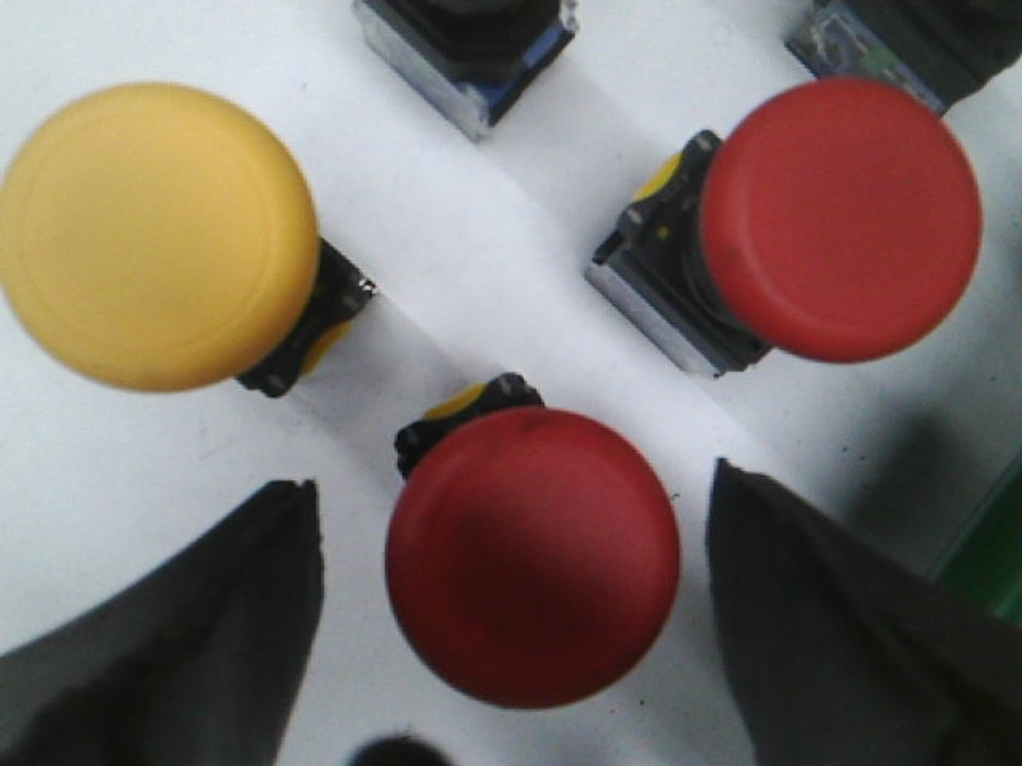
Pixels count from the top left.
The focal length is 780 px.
Prompt: Suppose this photo were printed on window glass so it reads correctly from indoors. Seen from outdoors, is the yellow button at 162,240 to the left or right of the red button at 534,551?
A. left
B. right
Response: B

Prompt: If the robot turns its camera a little to the left, does the yellow button at 162,240 move toward the middle of the view?
A. no
B. yes
Response: B

